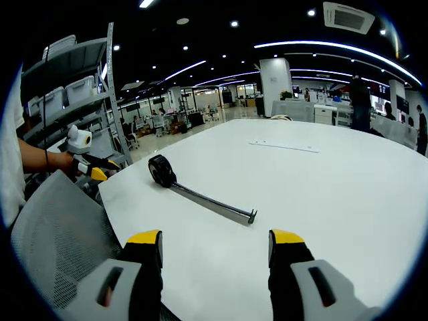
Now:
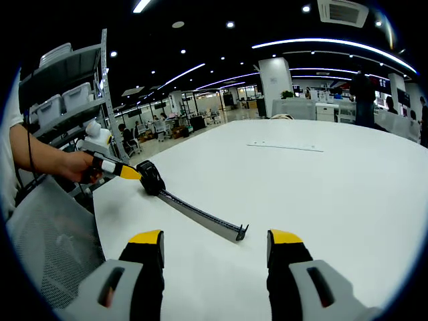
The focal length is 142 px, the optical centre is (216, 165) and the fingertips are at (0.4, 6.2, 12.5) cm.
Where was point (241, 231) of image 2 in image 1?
[252, 215]
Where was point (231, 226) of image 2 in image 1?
[241, 212]
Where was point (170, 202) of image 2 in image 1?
[183, 194]
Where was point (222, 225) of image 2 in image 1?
[233, 211]
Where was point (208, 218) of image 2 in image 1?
[220, 206]
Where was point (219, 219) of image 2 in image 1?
[231, 206]
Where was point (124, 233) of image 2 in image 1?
[136, 223]
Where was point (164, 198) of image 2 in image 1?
[176, 190]
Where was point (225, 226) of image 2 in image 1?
[236, 212]
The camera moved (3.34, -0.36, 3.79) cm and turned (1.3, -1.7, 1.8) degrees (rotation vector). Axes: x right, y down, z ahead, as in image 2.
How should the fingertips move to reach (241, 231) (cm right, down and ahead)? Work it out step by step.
Match in image 1: (252, 215)
Lens distortion: small
Corrected for the turn = (252, 215) rotated by (-1.3, 1.7, -1.8) degrees = (258, 218)
Parallax in x = 258 − 241 = 17 px
Pixels from centre = 258 − 216 = 42 px
Depth = (focal length × move right − pixels from centre × move ahead) ÷ parallax = (142 × 3.34 − 42 × 3.79) ÷ 17 = (474.28 − 159.18) ÷ 17 = 315.1 ÷ 17 = 18.5 cm
Right of the camera ≈ 3.6 cm
Down from the camera ≈ 9.4 cm
From the fingertips = (right, down, depth) − fingertips = (3.6, 9.4, 18.5) − (0.4, 6.2, 12.5) = (3.2, 3.2, 6.0) cm
Would the fingertips close on that exact spot? no
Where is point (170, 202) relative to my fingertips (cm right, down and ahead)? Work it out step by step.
Match in image 1: (183, 194)
Lens distortion: too large to triangulate
Estimated depth ≈ 29.8 cm
Right of the camera ≈ -10.4 cm
Down from the camera ≈ 8.5 cm
From the fingertips = (right, down, depth) − fingertips = (-10.4, 8.5, 29.8) − (0.4, 6.2, 12.5) = (-10.8, 2.3, 17.3) cm
Would the fingertips close on that exact spot? no
